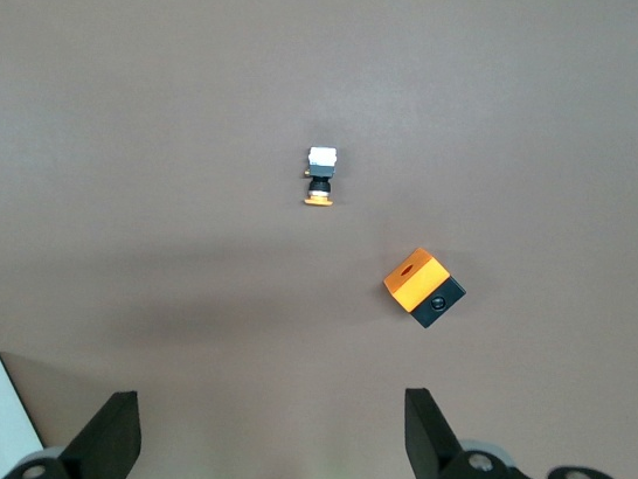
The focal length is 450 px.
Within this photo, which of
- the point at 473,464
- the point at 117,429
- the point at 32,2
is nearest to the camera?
the point at 473,464

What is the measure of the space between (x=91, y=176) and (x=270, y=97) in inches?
10.82

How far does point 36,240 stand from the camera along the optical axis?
63.3 cm

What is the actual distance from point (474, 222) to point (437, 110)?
0.538 ft

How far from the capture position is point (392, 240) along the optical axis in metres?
0.643

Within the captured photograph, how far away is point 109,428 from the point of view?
12.6cm

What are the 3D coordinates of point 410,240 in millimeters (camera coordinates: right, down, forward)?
(129, 1, 644)

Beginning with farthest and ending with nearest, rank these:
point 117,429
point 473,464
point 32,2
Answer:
point 32,2 → point 117,429 → point 473,464

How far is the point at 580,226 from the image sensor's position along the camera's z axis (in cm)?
64.5

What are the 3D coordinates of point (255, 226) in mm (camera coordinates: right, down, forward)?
(-90, -19, 636)

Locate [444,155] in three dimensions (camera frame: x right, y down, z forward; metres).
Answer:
(0.172, -0.115, 0.625)

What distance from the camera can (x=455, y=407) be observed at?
0.687 metres

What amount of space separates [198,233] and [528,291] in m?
0.481

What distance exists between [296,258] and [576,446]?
1.694 feet

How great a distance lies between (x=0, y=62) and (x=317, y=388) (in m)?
0.640

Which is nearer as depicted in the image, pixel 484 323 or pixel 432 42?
pixel 432 42

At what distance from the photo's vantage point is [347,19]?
1.945ft

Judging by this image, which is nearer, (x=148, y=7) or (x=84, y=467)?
(x=84, y=467)

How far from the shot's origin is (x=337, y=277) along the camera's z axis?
2.135 feet

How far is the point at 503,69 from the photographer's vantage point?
0.607 m

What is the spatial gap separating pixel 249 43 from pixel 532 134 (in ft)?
1.321

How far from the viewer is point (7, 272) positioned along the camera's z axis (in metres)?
0.639

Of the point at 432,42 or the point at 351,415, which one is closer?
the point at 432,42
